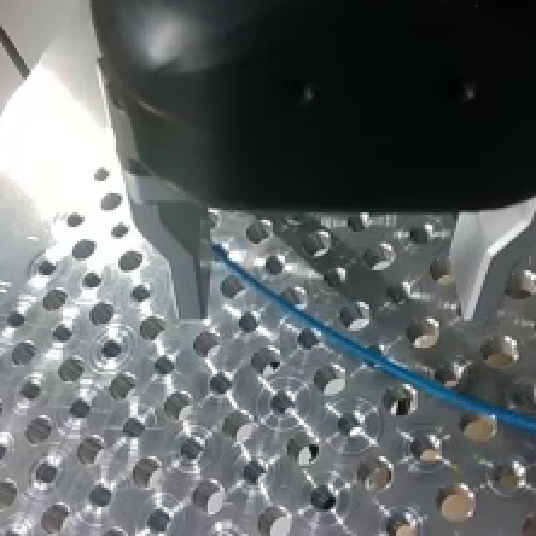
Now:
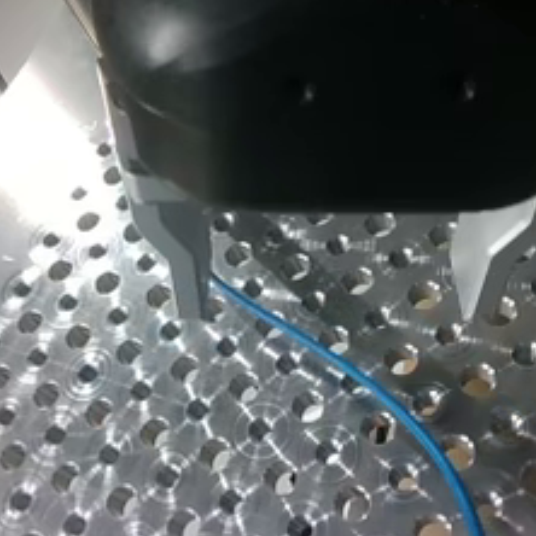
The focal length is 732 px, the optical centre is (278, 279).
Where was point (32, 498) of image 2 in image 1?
[58, 470]
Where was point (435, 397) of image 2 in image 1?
[457, 369]
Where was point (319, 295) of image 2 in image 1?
[341, 271]
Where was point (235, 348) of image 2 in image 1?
[257, 324]
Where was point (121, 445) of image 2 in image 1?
[146, 418]
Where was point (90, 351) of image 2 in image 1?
[113, 327]
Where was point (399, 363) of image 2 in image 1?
[421, 337]
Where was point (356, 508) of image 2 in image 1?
[378, 478]
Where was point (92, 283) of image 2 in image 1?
[116, 262]
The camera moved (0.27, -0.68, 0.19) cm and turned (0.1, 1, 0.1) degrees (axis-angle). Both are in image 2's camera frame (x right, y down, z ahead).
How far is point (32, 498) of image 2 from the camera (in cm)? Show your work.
Same point in image 1: (58, 470)
Lens distortion: small
Without the rotation = (58, 470) rotated by (-0.1, -1, -0.1) degrees = (44, 473)
Disparity in y = 473 − 498 = -25 px
Pixels from centre = 473 − 279 = 194 px
Depth = (focal length × move down − pixels from centre × move ahead) ÷ disparity = (732 × (-0.68) − 194 × 0.19) ÷ (-25) = (-497.76 − 36.86) ÷ (-25) = -534.62 ÷ (-25) = 21.4 cm
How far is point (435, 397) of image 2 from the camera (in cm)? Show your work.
Same point in image 1: (457, 369)
Lens distortion: small
Without the rotation = (457, 369) rotated by (-0.1, -1, -0.1) degrees = (444, 370)
Disparity in y = 370 − 397 = -27 px
Pixels from centre = 370 − 279 = 91 px
Depth = (focal length × move down − pixels from centre × move ahead) ÷ disparity = (732 × (-0.68) − 91 × 0.19) ÷ (-27) = (-497.76 − 17.29) ÷ (-27) = -515.05 ÷ (-27) = 19.1 cm
